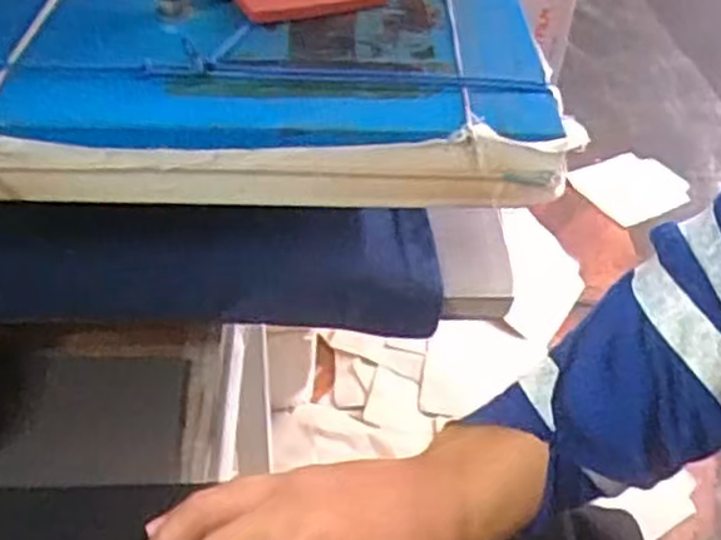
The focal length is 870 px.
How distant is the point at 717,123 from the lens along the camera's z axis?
2391mm

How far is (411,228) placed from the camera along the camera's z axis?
0.555 metres

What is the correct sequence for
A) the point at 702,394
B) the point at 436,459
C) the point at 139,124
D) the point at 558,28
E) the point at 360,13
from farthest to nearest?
the point at 558,28 > the point at 360,13 > the point at 139,124 > the point at 436,459 > the point at 702,394

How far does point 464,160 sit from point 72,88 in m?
0.214

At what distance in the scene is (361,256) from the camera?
0.555 m

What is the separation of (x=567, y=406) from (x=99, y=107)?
284mm

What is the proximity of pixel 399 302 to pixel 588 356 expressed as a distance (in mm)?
216

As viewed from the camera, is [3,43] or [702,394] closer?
[702,394]

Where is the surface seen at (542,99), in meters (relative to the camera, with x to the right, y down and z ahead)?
(0.104, -0.097, 0.486)

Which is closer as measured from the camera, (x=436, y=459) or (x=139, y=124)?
(x=436, y=459)

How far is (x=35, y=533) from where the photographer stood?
0.416 meters

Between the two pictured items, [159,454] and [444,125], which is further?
[159,454]

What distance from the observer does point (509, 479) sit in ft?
1.213

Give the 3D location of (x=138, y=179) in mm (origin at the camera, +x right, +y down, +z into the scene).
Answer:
(-119, -49, 473)

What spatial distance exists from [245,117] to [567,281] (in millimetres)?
1571

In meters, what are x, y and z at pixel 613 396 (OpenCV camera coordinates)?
(0.105, 0.052, 0.356)

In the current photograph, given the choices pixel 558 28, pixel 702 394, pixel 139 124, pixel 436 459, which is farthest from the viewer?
pixel 558 28

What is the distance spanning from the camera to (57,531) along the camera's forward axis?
0.416 m

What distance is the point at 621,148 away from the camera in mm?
2435

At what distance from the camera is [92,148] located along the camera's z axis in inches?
17.91

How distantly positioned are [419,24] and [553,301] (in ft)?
4.670

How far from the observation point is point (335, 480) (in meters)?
0.378

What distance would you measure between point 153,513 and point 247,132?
0.194 meters
